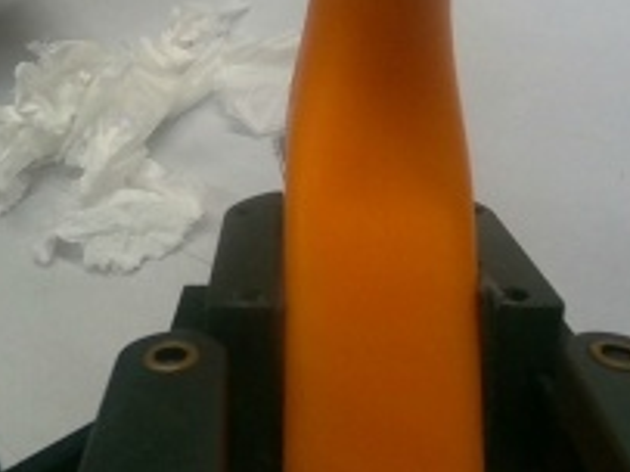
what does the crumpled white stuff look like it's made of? it looks like thin tissue or paper towel.
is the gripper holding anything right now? yes, it seems to have a smooth orange object between its black jaws.
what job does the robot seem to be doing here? it might be cleaning up the crumpled white stuff, but the photo doesn't show enough to be sure.
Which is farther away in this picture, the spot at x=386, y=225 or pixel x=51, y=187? pixel x=51, y=187
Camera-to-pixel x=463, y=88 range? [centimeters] 28.4 cm
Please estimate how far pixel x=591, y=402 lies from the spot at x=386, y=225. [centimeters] 2.8 cm
